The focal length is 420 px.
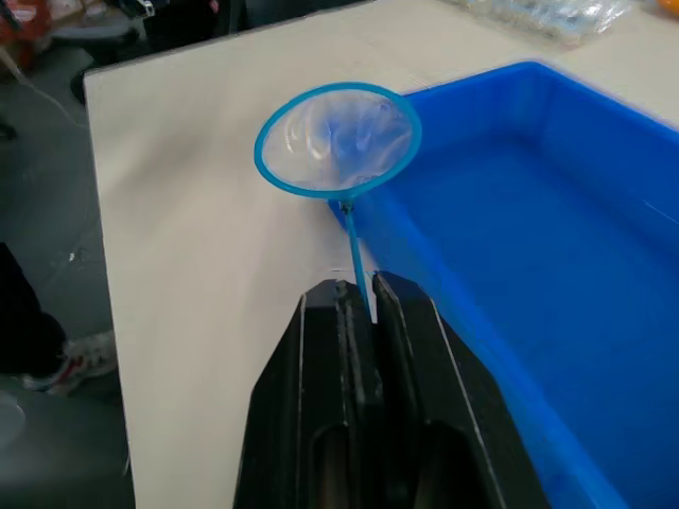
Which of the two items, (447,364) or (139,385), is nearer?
(447,364)

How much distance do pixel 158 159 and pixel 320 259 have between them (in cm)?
24.8

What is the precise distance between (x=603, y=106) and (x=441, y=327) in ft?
0.932

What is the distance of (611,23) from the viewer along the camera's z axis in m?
0.514

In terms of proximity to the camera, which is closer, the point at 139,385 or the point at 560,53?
the point at 139,385

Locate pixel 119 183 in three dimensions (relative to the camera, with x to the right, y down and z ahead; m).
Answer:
(-0.223, -0.067, 0.415)

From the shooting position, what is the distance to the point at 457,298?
0.187 m

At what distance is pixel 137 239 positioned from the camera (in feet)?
1.162

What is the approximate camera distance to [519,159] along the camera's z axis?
33.8 centimetres

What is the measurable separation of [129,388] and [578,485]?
0.240m

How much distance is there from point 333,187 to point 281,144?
36 mm

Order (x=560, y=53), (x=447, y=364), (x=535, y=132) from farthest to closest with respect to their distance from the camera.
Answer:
(x=560, y=53), (x=535, y=132), (x=447, y=364)

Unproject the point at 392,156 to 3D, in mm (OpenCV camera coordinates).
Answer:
(21, -38, 167)

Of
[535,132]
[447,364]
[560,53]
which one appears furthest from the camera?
[560,53]

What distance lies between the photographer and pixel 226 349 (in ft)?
0.855

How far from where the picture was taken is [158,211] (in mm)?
378

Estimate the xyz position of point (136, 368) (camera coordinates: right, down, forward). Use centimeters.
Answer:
(-13.1, 7.5, 26.4)

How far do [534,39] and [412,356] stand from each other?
0.568m

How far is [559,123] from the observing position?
1.024ft

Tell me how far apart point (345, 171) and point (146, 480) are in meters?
0.189

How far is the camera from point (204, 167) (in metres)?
0.417

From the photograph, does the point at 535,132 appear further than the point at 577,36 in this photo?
No

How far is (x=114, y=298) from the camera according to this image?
1.007ft
